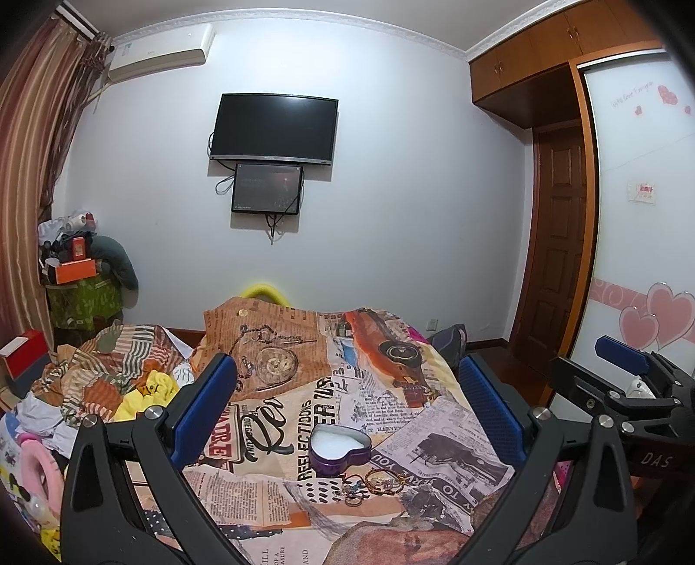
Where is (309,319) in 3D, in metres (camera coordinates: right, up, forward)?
(-0.151, -0.149, 1.010)

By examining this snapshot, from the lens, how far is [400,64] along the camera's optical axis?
4.687 feet

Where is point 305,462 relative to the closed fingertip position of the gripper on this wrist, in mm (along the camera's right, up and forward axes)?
(-66, -248, 210)

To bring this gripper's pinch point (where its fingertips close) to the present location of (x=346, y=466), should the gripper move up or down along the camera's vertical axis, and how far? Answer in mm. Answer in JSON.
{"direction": "down", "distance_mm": 238}

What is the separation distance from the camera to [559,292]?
1.56 metres

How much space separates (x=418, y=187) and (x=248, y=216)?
1100 mm

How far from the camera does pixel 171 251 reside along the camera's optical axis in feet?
4.55

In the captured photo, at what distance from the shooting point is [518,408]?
69 millimetres

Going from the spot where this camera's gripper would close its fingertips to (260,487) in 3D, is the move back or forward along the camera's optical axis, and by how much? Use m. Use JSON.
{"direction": "forward", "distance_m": 0.133}

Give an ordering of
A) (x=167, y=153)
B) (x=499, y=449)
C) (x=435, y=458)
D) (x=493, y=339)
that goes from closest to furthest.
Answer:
(x=499, y=449), (x=435, y=458), (x=167, y=153), (x=493, y=339)

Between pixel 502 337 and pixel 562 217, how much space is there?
1217 mm

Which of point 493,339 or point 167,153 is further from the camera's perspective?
point 493,339

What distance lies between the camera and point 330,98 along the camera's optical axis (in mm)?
1408

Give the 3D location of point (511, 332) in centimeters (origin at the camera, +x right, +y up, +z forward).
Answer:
(146.8, -46.9, 205.7)

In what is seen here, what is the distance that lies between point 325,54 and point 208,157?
3.389ft

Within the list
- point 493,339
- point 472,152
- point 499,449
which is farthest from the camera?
point 493,339

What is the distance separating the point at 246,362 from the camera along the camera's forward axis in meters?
0.69

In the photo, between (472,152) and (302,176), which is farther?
(472,152)

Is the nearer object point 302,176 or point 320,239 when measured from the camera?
point 302,176

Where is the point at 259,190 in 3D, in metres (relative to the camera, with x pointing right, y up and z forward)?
(-0.496, 0.504, 1.382)

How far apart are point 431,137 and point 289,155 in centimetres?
98.0

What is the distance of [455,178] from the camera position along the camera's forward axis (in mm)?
1714

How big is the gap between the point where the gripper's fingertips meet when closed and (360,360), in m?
0.71

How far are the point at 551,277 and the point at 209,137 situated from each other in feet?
8.50

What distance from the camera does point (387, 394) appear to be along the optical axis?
1.793 ft

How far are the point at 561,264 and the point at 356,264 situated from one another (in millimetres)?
1563

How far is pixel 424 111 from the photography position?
1553mm
